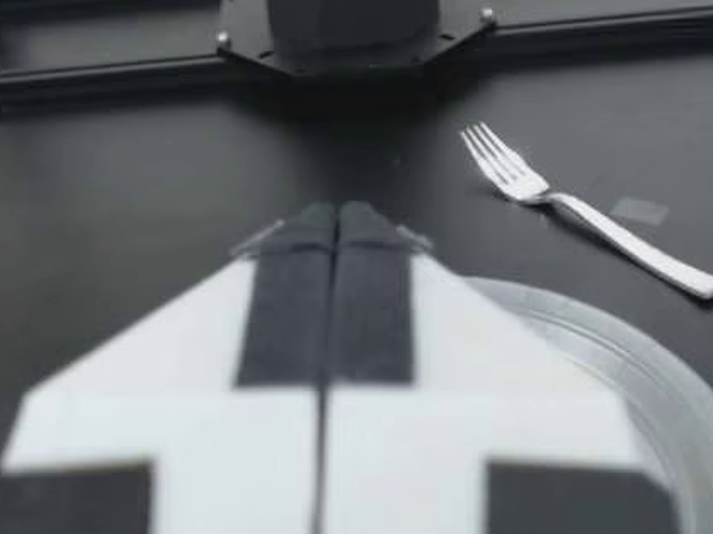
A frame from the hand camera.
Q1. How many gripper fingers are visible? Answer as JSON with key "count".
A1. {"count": 2}

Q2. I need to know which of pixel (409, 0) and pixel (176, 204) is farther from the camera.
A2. Pixel (409, 0)

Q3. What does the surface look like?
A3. Smooth, dark, nearly black

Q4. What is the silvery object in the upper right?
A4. A fork

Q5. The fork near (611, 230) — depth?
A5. 23.8 inches

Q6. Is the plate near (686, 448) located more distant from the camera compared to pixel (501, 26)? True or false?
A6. False

